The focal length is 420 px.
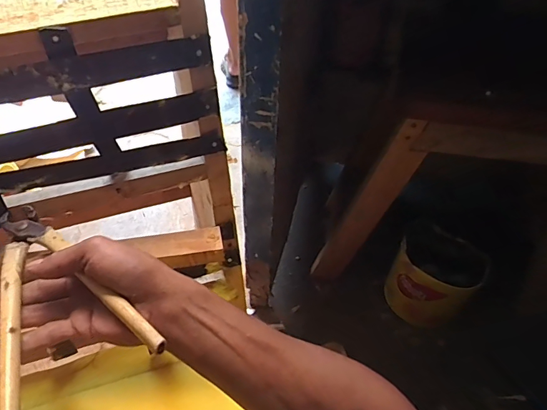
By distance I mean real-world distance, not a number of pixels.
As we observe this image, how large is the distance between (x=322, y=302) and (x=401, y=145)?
1.379 ft

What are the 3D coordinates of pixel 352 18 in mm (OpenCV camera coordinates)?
(143, -349, 827)

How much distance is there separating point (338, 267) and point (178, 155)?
0.53m

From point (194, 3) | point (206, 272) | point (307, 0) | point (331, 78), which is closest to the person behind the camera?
point (194, 3)

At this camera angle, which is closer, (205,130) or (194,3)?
(194,3)

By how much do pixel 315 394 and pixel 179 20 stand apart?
343mm

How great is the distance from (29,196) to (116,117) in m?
0.13

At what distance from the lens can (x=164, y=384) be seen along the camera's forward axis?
475mm

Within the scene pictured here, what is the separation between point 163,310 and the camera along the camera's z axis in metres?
0.33

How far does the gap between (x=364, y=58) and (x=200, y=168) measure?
0.53m

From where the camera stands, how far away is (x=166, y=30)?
0.38 meters

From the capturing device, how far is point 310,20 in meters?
0.87

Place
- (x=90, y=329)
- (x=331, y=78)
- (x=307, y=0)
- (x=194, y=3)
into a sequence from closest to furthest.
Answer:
(x=90, y=329) → (x=194, y=3) → (x=307, y=0) → (x=331, y=78)

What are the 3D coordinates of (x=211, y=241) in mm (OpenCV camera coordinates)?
(-66, 38, 429)

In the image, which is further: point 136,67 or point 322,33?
point 322,33

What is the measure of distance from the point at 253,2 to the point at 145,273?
12.61 inches

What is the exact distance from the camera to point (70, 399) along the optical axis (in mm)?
461

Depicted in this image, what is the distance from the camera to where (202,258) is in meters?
0.43

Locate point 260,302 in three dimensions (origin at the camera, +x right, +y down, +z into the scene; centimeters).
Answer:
(-3.0, 20.5, 87.5)

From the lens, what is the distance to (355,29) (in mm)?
836

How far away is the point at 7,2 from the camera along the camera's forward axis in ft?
1.16

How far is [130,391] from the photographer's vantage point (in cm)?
47.2
